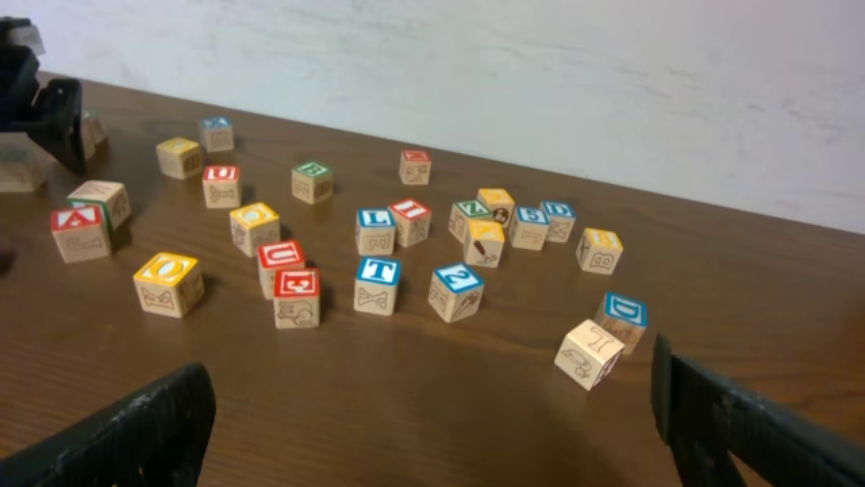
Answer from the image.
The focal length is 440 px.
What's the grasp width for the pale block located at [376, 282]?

1.1 in.

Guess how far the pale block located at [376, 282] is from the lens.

12.2 in.

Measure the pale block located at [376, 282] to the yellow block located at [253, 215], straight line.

4.9 in.

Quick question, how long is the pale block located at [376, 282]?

1.6 in.

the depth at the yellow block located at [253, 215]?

14.0 in.

